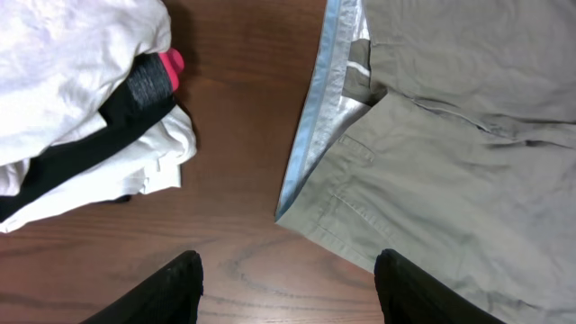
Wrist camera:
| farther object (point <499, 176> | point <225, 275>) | point <499, 176> |
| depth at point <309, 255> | 34.9 centimeters |
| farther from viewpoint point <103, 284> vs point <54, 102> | point <103, 284> |
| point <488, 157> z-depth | 39.1 centimeters |
